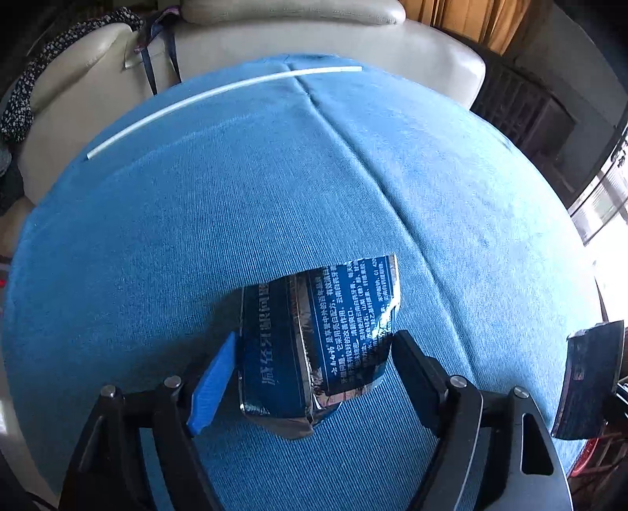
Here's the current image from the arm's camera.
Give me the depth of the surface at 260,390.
9.8 cm.

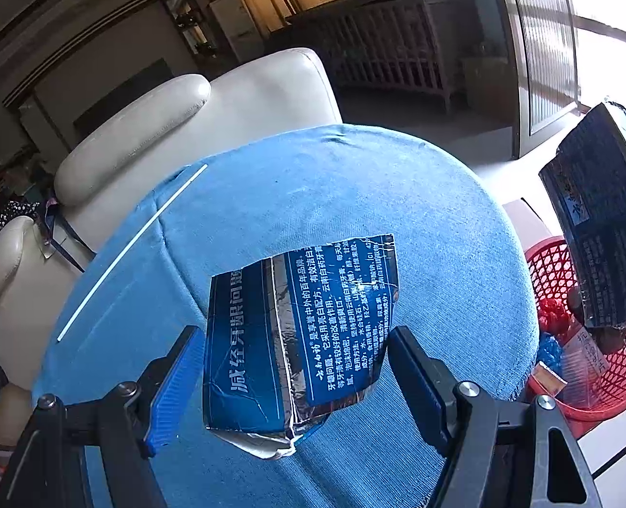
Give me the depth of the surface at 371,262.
11.9 cm.

